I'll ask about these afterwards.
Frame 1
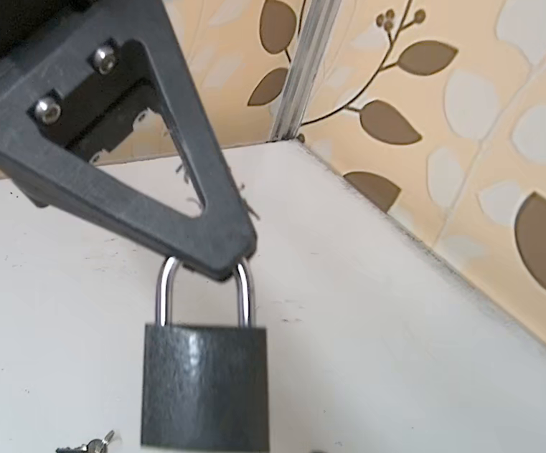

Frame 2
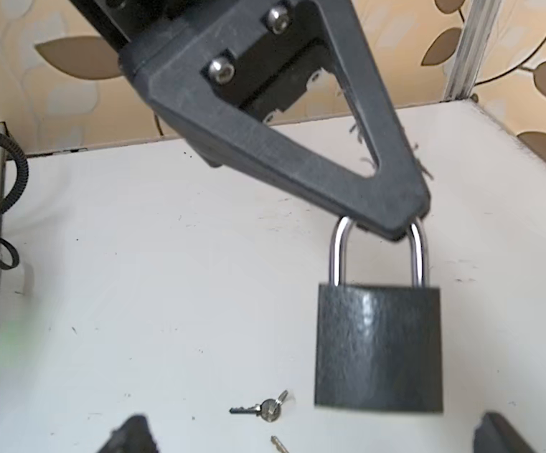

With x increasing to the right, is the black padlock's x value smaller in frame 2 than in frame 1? no
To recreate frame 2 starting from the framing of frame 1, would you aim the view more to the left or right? left
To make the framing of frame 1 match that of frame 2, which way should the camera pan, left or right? left
